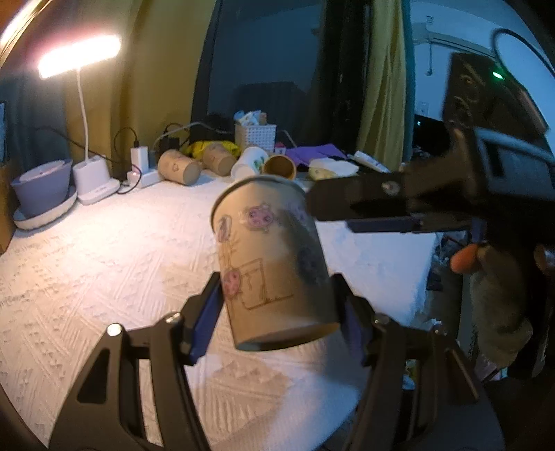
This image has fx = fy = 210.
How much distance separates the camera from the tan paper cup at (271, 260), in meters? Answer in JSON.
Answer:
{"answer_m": 0.096}
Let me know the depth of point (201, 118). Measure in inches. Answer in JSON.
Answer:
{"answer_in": 21.7}
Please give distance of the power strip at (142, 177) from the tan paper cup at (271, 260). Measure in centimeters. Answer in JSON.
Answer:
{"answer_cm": 42.4}
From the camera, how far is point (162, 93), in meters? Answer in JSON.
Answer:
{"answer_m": 0.390}
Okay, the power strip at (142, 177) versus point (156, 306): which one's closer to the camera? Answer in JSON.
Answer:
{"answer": "point (156, 306)"}
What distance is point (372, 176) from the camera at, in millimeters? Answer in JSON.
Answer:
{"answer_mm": 77}
